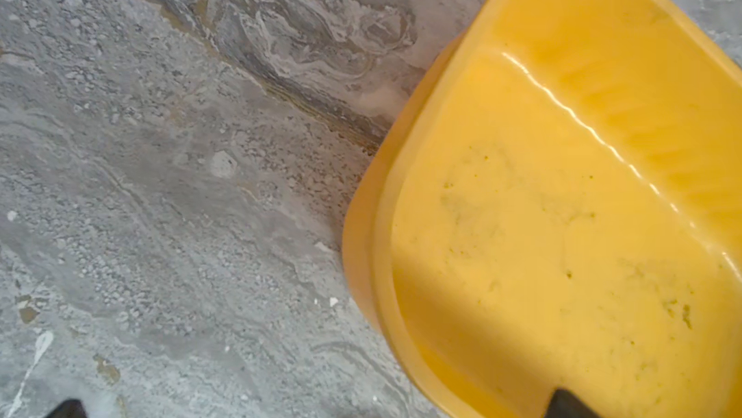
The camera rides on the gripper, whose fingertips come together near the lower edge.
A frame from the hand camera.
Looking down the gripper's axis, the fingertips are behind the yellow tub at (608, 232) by 12.5 cm.
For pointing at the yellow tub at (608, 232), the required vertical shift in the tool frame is down.
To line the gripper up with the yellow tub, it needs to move 14.6 cm right.
